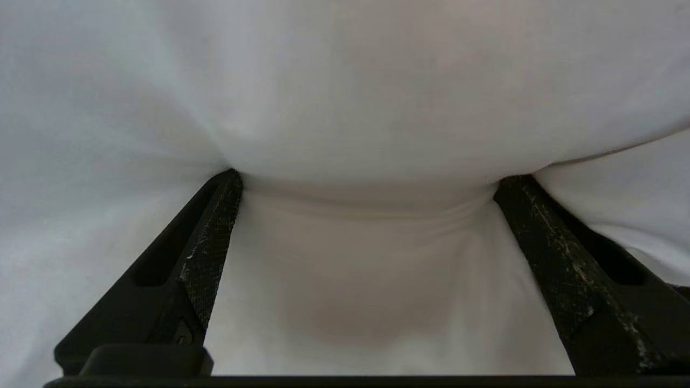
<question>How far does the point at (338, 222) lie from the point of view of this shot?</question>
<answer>4.9 inches.</answer>
